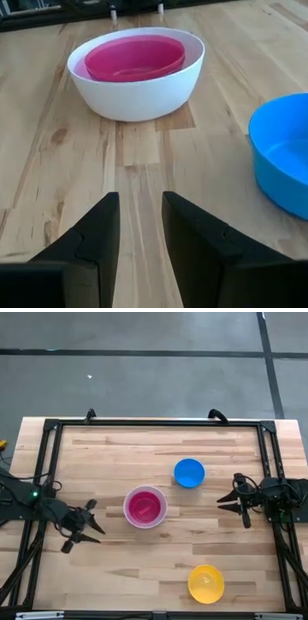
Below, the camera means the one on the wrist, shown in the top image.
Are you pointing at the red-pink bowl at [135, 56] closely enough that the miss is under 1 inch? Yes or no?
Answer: No.
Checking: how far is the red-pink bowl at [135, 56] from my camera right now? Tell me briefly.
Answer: The red-pink bowl at [135, 56] has a depth from the camera of 15.3 inches.
